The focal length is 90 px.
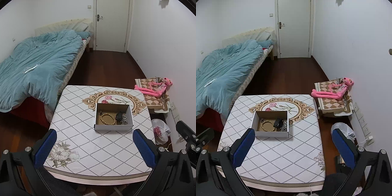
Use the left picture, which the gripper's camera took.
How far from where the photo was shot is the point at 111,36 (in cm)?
202.2

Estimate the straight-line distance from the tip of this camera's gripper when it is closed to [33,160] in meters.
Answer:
0.092

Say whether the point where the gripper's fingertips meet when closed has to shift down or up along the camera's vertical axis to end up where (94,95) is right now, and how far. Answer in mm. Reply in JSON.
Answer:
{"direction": "up", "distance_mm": 55}

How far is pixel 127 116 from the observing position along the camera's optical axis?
47.2 cm

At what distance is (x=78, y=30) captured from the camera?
173.8cm

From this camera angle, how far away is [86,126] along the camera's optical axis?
0.455 metres

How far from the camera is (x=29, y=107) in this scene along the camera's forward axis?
22.06 inches

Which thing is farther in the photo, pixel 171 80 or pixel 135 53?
pixel 135 53

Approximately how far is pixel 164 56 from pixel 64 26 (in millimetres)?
2186

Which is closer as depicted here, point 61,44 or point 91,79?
point 61,44

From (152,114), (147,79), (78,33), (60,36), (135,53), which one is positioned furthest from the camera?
(135,53)

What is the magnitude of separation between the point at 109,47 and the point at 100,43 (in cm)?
27.8

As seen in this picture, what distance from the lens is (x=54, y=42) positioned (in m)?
1.268

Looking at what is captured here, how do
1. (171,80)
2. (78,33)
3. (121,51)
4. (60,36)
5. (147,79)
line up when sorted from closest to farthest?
1. (171,80)
2. (147,79)
3. (60,36)
4. (78,33)
5. (121,51)

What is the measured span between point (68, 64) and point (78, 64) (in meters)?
1.124

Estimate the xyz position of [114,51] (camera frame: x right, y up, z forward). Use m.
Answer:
(0.473, 1.319, 2.373)

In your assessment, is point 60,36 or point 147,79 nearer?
point 147,79

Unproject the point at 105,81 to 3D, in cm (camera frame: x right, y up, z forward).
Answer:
(11.7, 25.7, 142.6)

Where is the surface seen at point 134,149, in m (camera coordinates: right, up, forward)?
(0.181, -0.248, 0.374)

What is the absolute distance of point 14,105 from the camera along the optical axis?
42.4 cm

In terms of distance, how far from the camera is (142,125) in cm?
46.2

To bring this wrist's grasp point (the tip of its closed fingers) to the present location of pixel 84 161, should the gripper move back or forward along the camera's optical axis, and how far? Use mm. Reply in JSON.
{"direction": "forward", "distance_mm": 206}

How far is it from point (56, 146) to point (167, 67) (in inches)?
51.44

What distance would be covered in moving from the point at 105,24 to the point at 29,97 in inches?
91.72

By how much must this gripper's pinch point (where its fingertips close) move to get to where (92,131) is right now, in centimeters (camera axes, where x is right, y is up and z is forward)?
(-1.9, -12.7, 30.7)

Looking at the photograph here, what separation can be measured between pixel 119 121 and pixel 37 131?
0.882 metres

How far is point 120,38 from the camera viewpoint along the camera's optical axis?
2.050 metres
